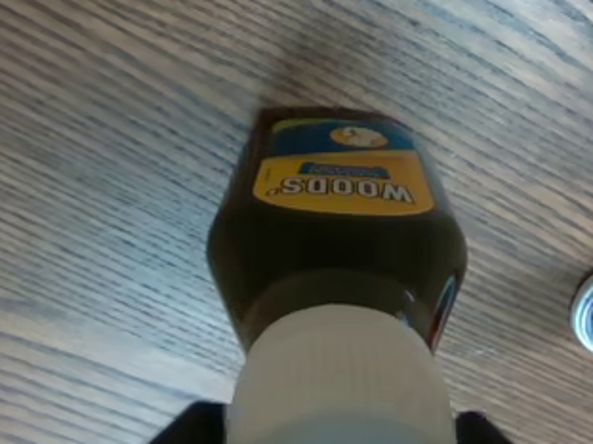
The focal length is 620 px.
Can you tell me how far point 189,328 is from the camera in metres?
0.202

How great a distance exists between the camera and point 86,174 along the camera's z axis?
0.180 m

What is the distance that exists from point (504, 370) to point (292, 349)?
0.460 feet

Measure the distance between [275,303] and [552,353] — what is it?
13.4 cm

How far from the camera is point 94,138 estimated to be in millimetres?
175

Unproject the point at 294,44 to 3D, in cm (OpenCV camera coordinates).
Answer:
(0.0, -4.6, 16.1)

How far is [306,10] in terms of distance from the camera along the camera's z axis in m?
0.157

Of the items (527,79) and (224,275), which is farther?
(527,79)

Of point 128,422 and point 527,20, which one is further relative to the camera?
point 128,422

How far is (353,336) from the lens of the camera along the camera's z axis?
0.087m

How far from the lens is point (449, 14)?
6.10 inches

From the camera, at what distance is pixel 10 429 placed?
22.5 centimetres

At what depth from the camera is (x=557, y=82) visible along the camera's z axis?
0.161m

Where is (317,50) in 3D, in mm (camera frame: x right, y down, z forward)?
(6, -45, 161)

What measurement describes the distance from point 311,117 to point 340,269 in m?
0.075

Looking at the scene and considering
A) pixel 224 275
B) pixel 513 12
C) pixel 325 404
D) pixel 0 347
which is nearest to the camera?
pixel 325 404

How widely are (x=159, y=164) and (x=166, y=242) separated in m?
0.025

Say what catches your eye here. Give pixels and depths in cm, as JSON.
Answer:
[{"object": "dark bottle", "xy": [338, 233], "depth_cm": 10.9}]
